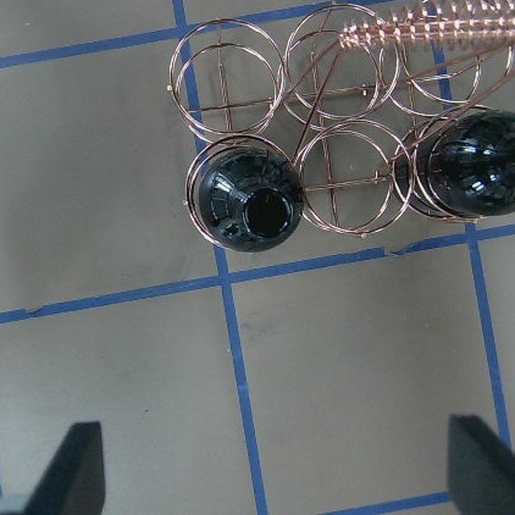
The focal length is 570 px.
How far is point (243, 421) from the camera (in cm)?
53.5
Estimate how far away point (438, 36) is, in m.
0.214
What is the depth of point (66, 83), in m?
0.537
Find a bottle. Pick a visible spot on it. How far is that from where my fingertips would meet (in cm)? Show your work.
Where the fingertips would meet: pixel (271, 426), depth: about 16.0 cm
Bottle: pixel (249, 197), depth: about 28.1 cm
Forward = object depth - fingertip depth = 28.1 - 16.0 = 12.1 cm
Right of the fingertips: about -0.2 cm
Down from the fingertips: about -7.0 cm
Total distance = sqrt(forward^2 + right^2 + down^2) = sqrt(12.1^2 + (-0.2)^2 + (-7.0)^2) = 14.0 cm
